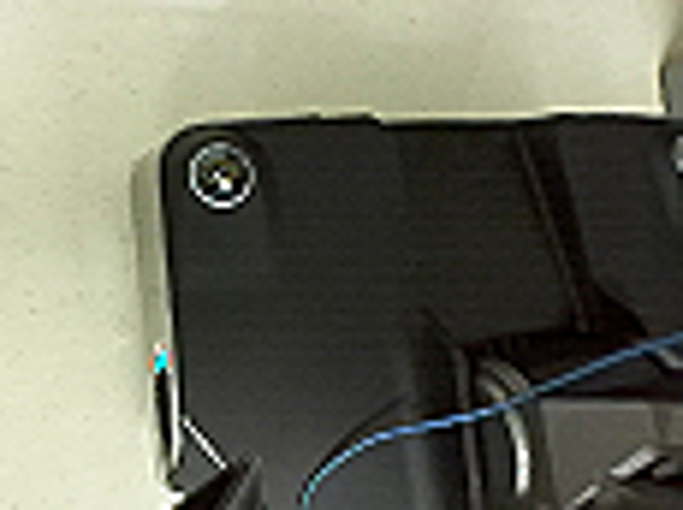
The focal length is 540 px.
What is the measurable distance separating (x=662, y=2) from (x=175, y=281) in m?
1.105

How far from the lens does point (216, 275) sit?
0.446 meters

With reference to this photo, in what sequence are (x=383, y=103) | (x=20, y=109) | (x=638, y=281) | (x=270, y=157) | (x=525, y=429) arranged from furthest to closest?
(x=383, y=103) → (x=20, y=109) → (x=638, y=281) → (x=270, y=157) → (x=525, y=429)

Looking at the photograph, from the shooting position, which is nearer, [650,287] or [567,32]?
[650,287]

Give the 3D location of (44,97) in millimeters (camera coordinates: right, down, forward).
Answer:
(-387, -206, 699)

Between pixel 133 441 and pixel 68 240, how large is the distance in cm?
27.2

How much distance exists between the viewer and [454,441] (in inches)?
17.19

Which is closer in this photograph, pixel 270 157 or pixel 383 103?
pixel 270 157

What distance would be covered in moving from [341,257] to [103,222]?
389 mm

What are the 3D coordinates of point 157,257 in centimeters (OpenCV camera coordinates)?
(-15.6, 0.3, 45.4)

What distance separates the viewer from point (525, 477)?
0.391 metres

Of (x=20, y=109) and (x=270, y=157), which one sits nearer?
(x=270, y=157)

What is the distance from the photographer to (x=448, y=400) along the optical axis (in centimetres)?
44.7

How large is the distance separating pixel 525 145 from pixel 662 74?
62.9 centimetres

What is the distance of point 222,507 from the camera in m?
0.110

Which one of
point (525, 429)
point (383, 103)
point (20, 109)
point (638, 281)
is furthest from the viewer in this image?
point (383, 103)

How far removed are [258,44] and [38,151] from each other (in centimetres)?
33.7

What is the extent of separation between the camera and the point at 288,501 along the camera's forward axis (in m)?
0.419

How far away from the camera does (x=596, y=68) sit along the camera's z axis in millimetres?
995

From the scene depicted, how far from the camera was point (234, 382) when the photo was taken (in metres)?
0.433

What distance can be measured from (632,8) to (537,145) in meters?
0.643

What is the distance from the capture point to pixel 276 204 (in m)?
0.471

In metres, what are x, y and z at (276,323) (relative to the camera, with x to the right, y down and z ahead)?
(-0.055, 0.057, 0.450)
